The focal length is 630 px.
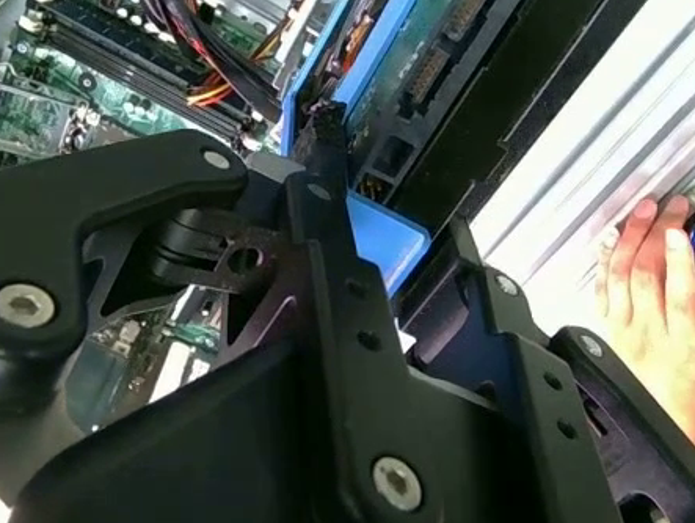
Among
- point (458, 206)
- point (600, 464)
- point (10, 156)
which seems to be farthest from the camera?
point (10, 156)

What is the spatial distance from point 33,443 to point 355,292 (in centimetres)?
4.6

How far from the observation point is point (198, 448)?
0.07 meters

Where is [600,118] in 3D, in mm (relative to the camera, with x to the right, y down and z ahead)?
(170, -97, 420)

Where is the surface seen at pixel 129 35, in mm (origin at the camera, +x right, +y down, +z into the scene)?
(-133, -137, 367)

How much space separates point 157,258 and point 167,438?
4.3 centimetres

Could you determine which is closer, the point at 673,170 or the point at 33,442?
the point at 33,442

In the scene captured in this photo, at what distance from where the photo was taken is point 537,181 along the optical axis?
0.45 metres

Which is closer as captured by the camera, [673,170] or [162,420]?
[162,420]

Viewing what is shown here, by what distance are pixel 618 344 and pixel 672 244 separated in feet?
0.32

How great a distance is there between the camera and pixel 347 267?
9.6 cm

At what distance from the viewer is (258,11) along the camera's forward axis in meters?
0.38

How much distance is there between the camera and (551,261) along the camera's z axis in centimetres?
48.2

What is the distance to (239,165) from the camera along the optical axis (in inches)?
4.29

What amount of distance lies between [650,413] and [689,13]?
1.204ft

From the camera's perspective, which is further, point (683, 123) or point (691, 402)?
point (691, 402)

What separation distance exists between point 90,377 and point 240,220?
0.37 m

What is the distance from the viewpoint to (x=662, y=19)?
0.38 meters

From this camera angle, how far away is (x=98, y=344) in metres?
0.46

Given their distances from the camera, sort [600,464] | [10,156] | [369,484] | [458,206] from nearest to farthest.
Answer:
[369,484] < [600,464] < [458,206] < [10,156]

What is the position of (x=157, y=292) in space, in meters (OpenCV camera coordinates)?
(-0.032, 0.005, 0.105)

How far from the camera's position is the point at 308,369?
79 mm
